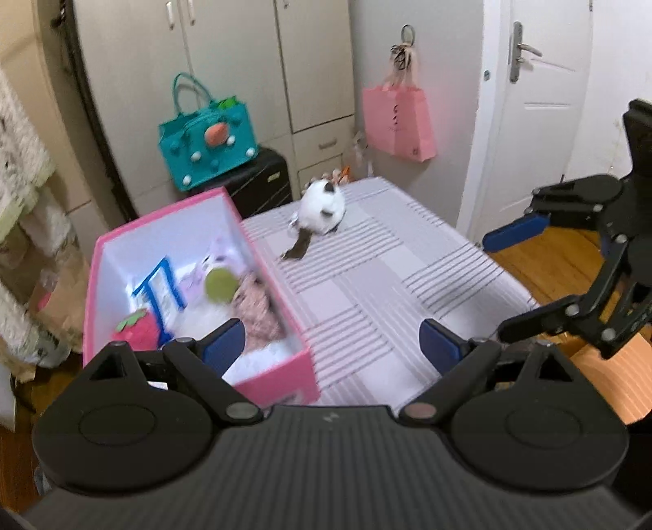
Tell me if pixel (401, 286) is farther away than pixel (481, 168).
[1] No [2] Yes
1
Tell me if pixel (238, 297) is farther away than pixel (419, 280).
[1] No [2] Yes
1
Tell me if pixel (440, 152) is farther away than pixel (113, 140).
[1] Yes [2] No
1
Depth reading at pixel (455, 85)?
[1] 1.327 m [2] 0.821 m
2
